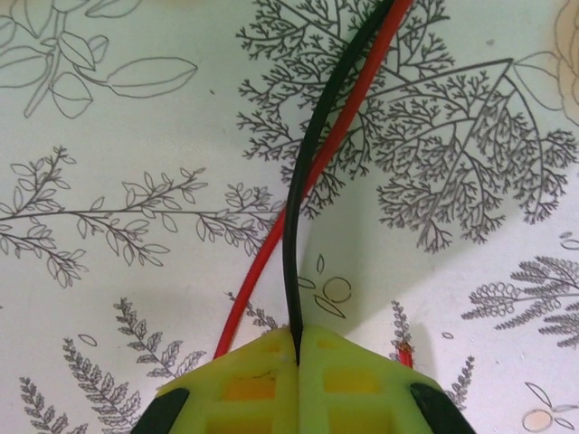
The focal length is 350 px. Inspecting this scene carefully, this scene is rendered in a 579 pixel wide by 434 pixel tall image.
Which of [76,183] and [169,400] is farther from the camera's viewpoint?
[76,183]

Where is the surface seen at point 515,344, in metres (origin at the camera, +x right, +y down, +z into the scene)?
(0.061, 0.035, 0.096)

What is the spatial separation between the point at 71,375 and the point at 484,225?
0.117 meters

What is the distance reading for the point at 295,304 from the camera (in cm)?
8.9

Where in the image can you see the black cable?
[290, 227]

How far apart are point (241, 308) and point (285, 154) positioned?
0.041 m

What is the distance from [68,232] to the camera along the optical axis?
8.7 cm

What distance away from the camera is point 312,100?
3.18 inches

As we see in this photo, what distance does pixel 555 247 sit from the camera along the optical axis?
9.0 centimetres

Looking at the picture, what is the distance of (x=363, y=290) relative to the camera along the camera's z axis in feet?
0.301

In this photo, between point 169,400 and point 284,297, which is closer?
point 169,400

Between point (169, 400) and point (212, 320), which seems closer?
point (169, 400)

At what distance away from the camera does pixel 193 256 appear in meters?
0.089

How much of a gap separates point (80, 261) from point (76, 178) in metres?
0.021

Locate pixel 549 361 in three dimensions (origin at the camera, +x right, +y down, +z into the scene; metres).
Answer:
(0.072, 0.040, 0.097)

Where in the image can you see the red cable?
(271, 244)

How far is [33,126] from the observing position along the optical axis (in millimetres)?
81

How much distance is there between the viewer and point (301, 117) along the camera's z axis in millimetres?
81
